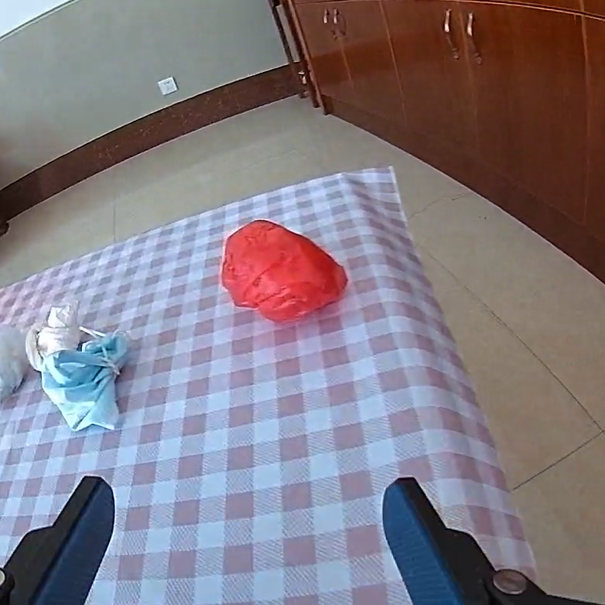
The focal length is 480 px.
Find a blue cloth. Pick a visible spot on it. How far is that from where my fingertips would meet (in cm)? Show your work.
Where the fingertips would meet: at (250, 490), depth ~ 12.9 cm
Blue cloth: at (80, 380), depth ~ 30.4 cm
Ahead = object depth - fingertip depth = 30.4 - 12.9 = 17.5 cm
Right of the fingertips ~ -11.2 cm
Down from the fingertips ~ -2.3 cm
Distance = sqrt(ahead**2 + right**2 + down**2) = sqrt(17.5**2 + (-11.2)**2 + (-2.3)**2) = 20.9 cm
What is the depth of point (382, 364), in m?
0.26
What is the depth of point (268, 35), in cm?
214.5
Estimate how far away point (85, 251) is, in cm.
167.3
